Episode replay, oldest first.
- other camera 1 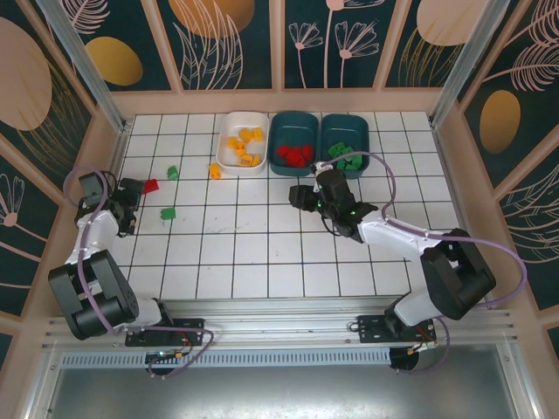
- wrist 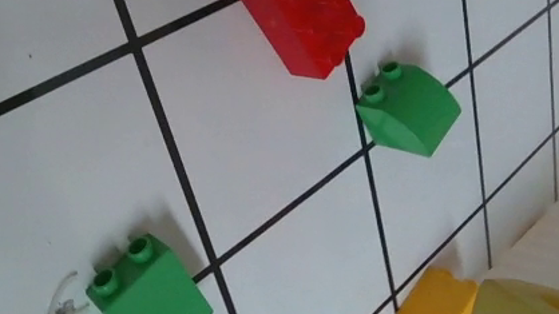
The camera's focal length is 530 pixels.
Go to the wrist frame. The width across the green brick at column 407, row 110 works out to 0.045 m.
